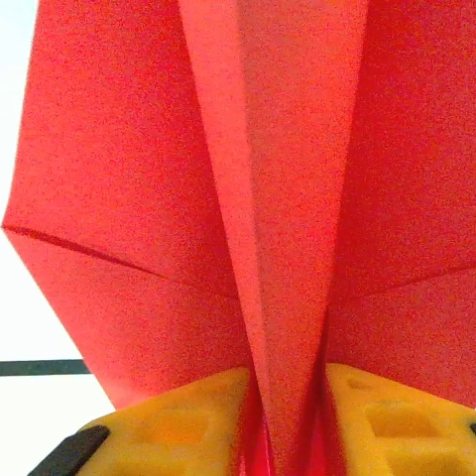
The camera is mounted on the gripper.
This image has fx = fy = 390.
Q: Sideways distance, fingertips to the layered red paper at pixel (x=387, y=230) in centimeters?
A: 2.0cm to the right
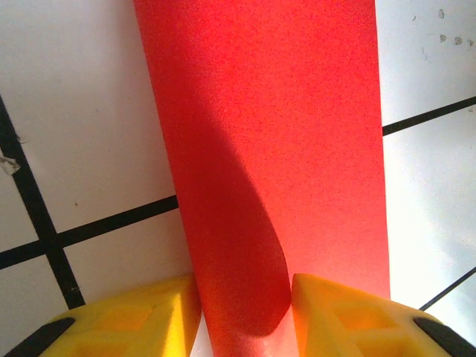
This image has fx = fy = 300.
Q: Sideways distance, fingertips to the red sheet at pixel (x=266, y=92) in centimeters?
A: 0.7cm to the right
